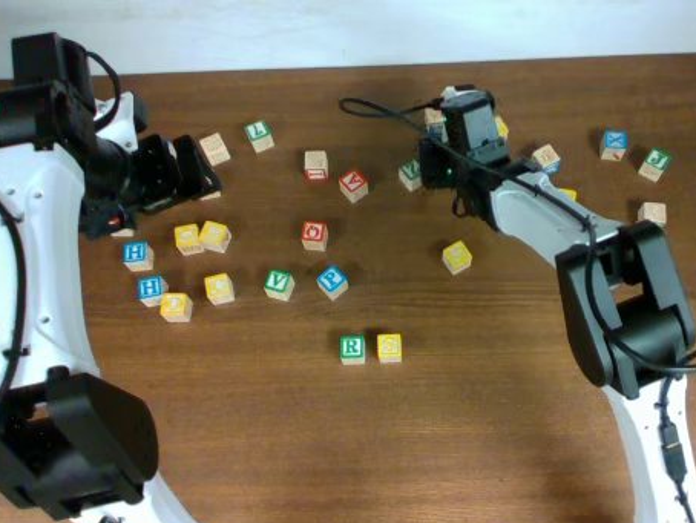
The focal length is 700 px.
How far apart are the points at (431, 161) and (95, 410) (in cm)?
58.7
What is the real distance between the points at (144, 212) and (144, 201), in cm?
1.6
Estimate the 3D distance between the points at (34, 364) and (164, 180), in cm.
28.2
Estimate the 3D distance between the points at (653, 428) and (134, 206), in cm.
53.4
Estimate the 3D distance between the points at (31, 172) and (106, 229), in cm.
24.0
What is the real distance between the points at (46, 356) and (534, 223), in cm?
44.3
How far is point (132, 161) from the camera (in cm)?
66.6
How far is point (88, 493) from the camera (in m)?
0.50
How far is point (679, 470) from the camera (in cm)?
64.3
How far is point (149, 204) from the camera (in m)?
0.69
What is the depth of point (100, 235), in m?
0.72
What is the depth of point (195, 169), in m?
0.70
